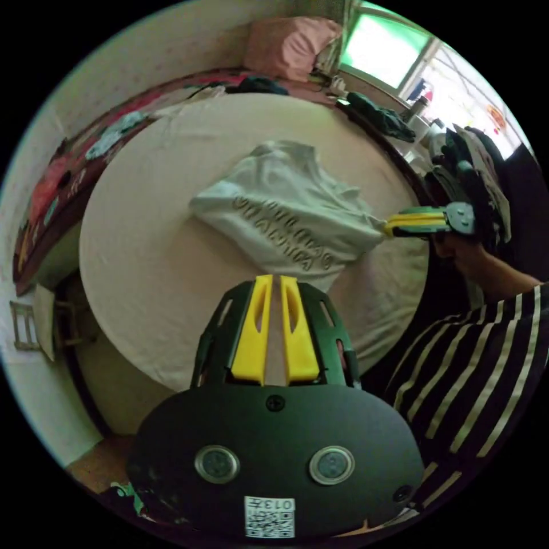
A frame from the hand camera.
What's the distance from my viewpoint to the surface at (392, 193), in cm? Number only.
27.6

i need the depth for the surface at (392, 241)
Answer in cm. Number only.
24.5

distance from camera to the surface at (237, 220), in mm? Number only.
183

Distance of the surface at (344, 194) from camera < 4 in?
no

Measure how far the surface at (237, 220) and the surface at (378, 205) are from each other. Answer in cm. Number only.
25.8

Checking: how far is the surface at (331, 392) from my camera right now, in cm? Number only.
4.7

